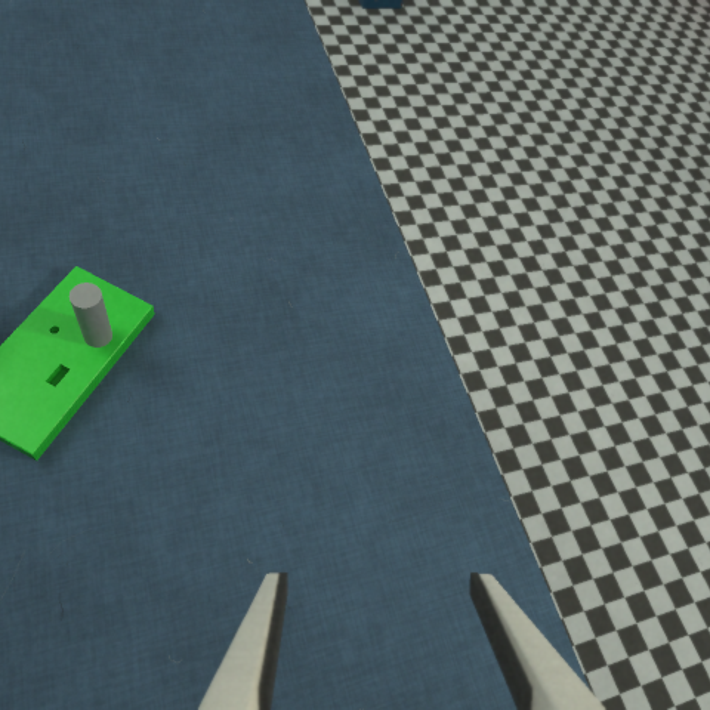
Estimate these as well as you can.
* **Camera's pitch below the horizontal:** 59°
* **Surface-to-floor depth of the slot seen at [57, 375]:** 0.2 inches
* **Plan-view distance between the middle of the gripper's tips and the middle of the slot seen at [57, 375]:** 6.1 inches
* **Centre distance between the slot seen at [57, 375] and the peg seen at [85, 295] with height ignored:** 1.0 inches
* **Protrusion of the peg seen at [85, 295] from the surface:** 1.3 inches
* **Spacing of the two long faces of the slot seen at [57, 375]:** 0.2 inches
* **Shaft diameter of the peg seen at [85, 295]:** 0.5 inches
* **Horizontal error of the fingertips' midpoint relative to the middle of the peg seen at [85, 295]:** 6.3 inches
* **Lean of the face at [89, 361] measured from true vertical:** 90°
